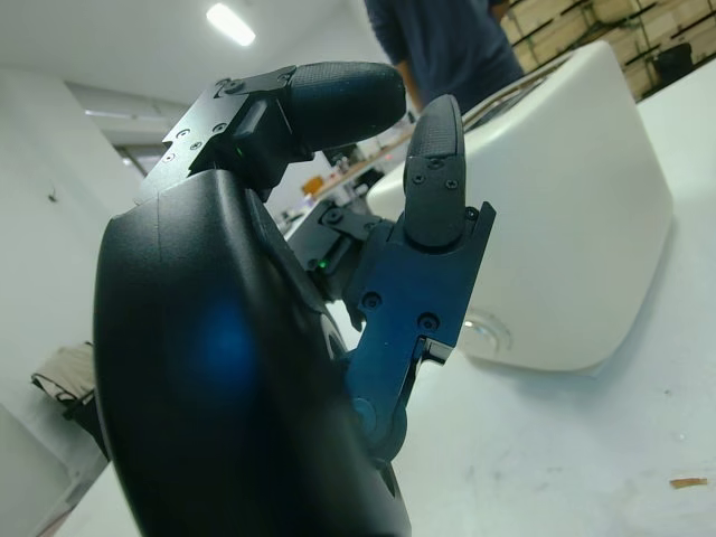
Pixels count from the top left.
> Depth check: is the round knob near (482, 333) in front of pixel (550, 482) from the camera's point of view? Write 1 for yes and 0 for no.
0
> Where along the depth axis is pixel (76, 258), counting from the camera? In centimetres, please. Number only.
217.9
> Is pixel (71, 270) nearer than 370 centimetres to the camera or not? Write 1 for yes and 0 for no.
1
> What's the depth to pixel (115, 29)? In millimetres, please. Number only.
2560
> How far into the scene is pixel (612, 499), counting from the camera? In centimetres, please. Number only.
15.5
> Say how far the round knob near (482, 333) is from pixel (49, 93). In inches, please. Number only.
139.5
